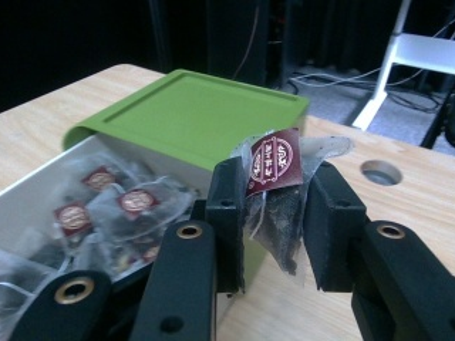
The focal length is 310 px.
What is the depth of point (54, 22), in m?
1.05
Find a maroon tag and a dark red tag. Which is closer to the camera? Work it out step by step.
Maroon tag: at (276, 168), depth ≈ 8.4 cm
Dark red tag: at (135, 202), depth ≈ 17.8 cm
Depths: 8.4 < 17.8
Closer to the camera: maroon tag
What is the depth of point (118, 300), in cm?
6.1
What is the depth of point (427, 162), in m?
0.40
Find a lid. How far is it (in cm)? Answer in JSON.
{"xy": [189, 117], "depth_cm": 24.2}
